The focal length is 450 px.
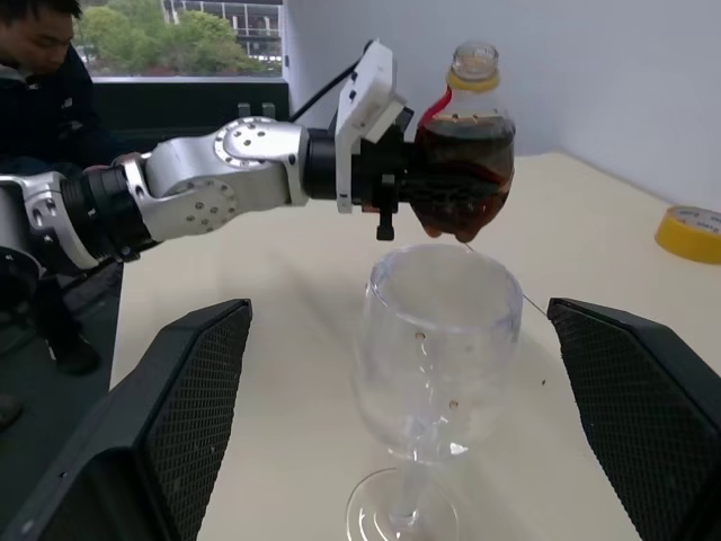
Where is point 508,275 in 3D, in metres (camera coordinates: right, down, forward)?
(0.062, 0.001, 0.181)

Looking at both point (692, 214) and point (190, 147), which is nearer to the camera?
point (190, 147)

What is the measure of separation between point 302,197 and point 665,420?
0.961ft

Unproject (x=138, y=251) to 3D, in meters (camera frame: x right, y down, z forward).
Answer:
(-0.161, -0.015, 0.327)

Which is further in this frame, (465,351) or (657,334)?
(465,351)

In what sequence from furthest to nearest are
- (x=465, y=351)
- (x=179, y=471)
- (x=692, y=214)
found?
(x=692, y=214)
(x=465, y=351)
(x=179, y=471)

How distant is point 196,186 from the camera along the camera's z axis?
0.306 metres

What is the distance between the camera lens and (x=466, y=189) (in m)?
0.306

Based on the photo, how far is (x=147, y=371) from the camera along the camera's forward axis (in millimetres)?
67

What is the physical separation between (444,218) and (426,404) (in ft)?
0.619

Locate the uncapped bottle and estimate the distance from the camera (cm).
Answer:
[468, 158], 29.2 cm

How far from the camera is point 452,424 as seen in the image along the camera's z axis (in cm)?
16.9

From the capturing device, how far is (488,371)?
0.526 feet

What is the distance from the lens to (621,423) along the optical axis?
7.7 centimetres

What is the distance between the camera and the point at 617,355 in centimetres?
7.8

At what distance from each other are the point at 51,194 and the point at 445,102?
267mm

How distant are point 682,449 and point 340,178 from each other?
10.50 inches

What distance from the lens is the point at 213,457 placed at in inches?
3.09
